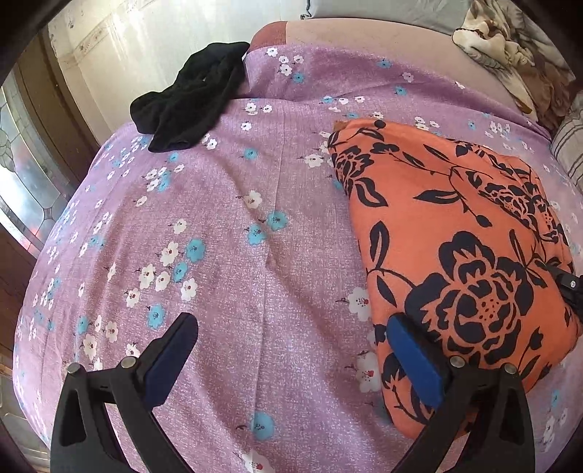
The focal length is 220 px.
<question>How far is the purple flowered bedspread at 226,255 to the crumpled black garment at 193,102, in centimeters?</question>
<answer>34.2 centimeters.</answer>
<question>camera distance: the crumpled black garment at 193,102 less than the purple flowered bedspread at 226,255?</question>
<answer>Nope.</answer>
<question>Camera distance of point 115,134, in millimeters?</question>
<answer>470 millimeters.</answer>
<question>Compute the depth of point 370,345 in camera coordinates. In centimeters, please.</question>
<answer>13.0 centimeters.</answer>
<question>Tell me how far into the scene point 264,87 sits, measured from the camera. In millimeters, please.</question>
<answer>361 millimeters.</answer>
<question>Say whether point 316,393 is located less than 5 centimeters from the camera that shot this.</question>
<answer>Nope.</answer>
